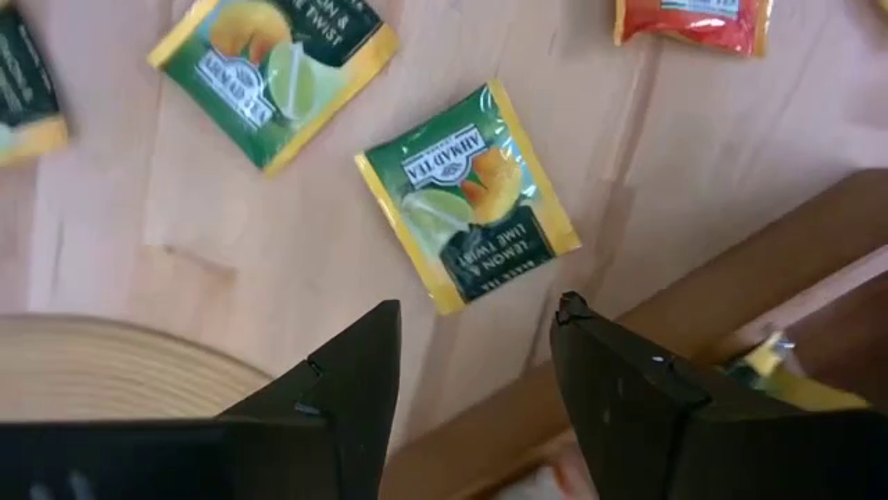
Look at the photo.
Which sits closer to the frame's left border: the yellow lemon-and-lime tea sachet at 32,122 or the green-yellow square tea sachet at 458,181?
the yellow lemon-and-lime tea sachet

Would the orange-red sachet at 723,25 have to move rightward in the image to sit directly above or below the yellow lemon-and-lime tea sachet at 32,122?
no

If the photo were rotated 90 degrees counterclockwise, would the green-yellow square tea sachet at 458,181 appear below or above the orange-red sachet at 723,25?
below

If a banner gradually covered the image from the bottom up, which of the yellow lemon-and-lime tea sachet at 32,122 or the orange-red sachet at 723,25 would be hidden first?
the yellow lemon-and-lime tea sachet

